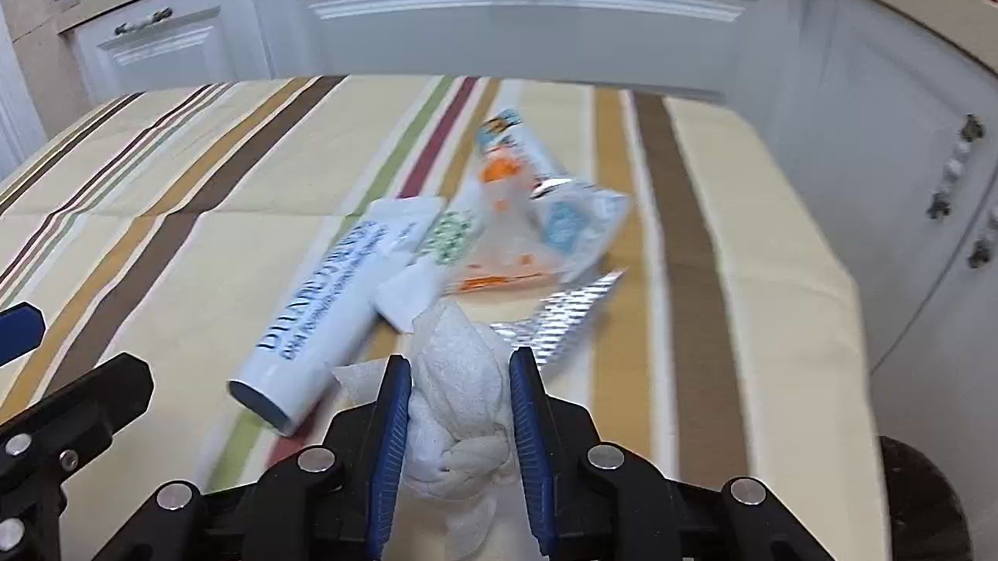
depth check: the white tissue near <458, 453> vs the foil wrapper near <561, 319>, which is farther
the foil wrapper

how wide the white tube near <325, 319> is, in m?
~0.030 metres

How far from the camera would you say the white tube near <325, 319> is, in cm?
~16.1 centimetres

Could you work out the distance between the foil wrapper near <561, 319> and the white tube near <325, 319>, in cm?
~8.2 centimetres

